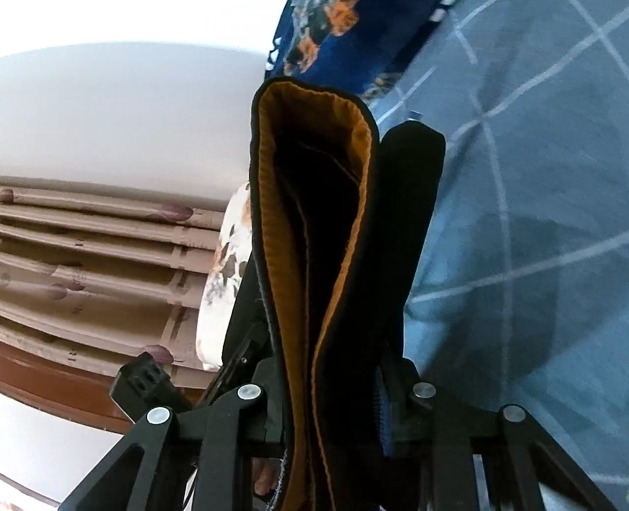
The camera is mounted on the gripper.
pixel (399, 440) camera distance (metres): 0.064
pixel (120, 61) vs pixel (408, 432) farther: pixel (120, 61)
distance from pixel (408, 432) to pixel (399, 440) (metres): 0.004
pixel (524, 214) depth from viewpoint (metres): 0.157
